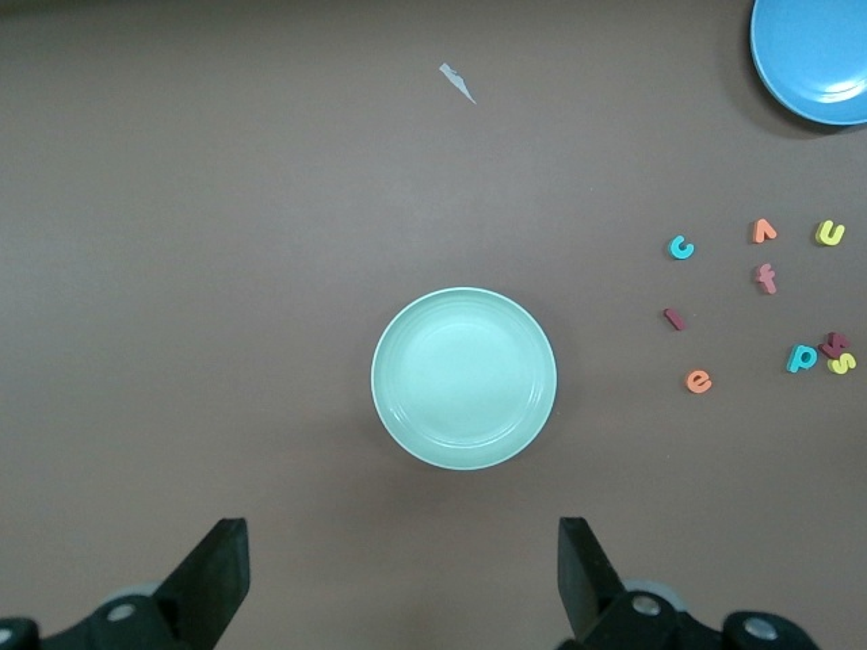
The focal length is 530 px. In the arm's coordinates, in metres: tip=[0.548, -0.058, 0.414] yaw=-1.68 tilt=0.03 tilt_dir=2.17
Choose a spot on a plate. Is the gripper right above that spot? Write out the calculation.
Plate: at (465, 371)
Spot straight below the gripper: (438, 346)
Gap right in the picture ≈ 0.029 m
Gap up in the picture ≈ -0.028 m
Picture right, in the arm's axes = (cos(yaw), sin(yaw)) = (cos(-1.68), sin(-1.68)) = (-0.109, -0.994)
Picture up, in the arm's axes = (-sin(yaw), cos(yaw)) = (0.994, -0.109)
Move = gap right * picture right + gap up * picture up = 0.029 * (-0.109, -0.994) + (-0.028) * (0.994, -0.109) = (-0.031, -0.026) m
Goal = tip + move = (0.548, -0.058) + (-0.031, -0.026) = (0.517, -0.084) m
Length of the move = sqrt((-0.031)^2 + (-0.026)^2) = 0.040 m
Lined up (within 0.02 m)? 0.040 >= 0.02, so no
